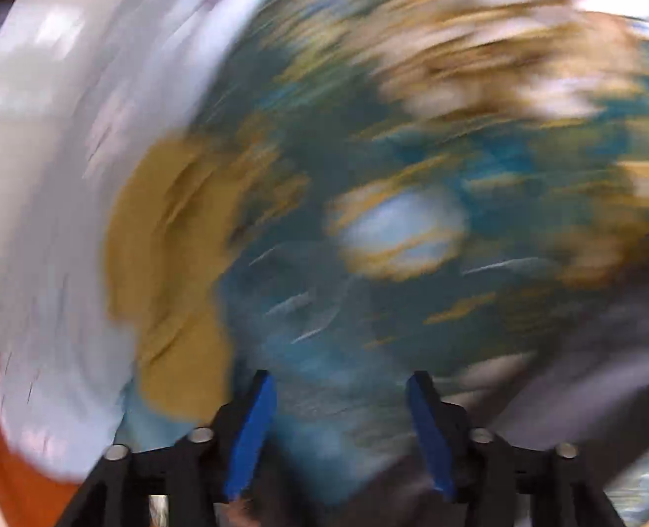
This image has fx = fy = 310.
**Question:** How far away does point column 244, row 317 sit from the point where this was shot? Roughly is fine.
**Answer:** Somewhere near 273 mm.

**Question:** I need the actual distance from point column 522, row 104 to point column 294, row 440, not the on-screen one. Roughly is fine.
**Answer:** It's about 333 mm.

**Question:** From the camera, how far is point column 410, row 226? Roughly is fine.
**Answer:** Around 193 mm.

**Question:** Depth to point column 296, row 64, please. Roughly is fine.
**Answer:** It's roughly 236 mm from the lens.

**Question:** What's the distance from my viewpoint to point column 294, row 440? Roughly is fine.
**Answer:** 252 mm or so.

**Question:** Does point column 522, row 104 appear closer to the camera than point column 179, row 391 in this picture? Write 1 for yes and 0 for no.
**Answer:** 1

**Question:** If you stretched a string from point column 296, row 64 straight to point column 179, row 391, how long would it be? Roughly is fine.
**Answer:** 317 mm

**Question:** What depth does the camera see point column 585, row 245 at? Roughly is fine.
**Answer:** It's 134 mm away.

